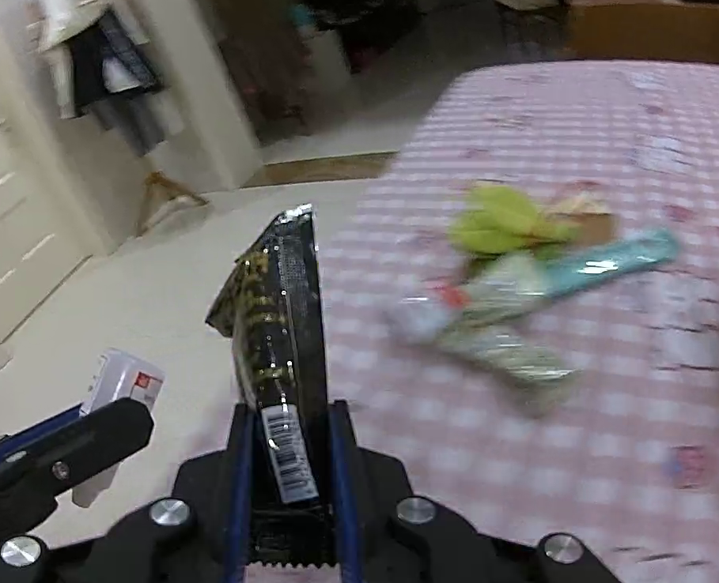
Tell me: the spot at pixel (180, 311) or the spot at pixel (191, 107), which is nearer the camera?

The spot at pixel (180, 311).

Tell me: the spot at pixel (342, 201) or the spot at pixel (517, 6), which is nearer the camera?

The spot at pixel (342, 201).

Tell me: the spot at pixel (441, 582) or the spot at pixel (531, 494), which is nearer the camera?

The spot at pixel (441, 582).

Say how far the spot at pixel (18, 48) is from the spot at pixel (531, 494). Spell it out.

Two hundred sixty-six centimetres.

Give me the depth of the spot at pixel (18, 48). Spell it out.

One hundred seventy-five centimetres.

